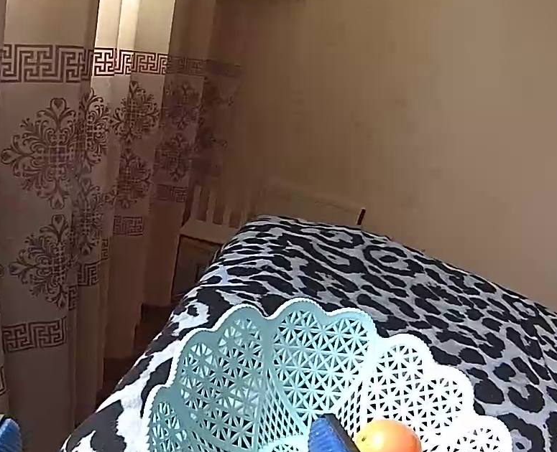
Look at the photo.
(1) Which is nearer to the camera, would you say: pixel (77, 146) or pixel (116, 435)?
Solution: From the camera's viewpoint, the closer of pixel (77, 146) and pixel (116, 435) is pixel (116, 435).
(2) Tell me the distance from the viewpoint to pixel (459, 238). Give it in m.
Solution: The distance between the lens and pixel (459, 238) is 1.65 meters.
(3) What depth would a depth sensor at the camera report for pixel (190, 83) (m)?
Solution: The camera sees pixel (190, 83) at a depth of 1.22 meters.
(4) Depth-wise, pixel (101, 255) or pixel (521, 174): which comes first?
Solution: In the comparison between pixel (101, 255) and pixel (521, 174), the closer to the camera is pixel (101, 255).
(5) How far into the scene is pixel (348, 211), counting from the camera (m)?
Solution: Looking through the camera, pixel (348, 211) is about 1.70 meters away.
